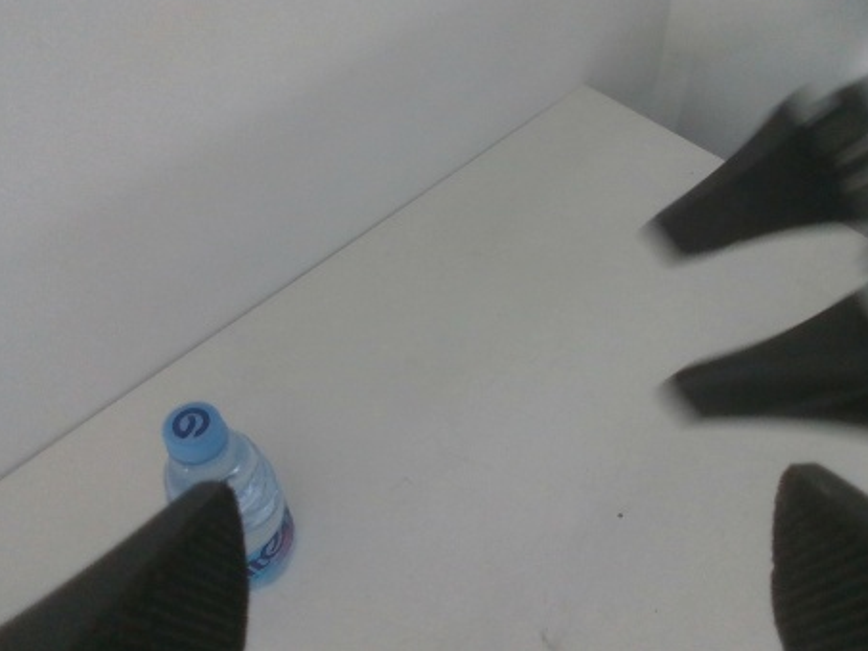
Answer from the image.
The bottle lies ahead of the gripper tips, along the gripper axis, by 12.3 inches.
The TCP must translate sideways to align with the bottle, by 5.8 inches to the left.
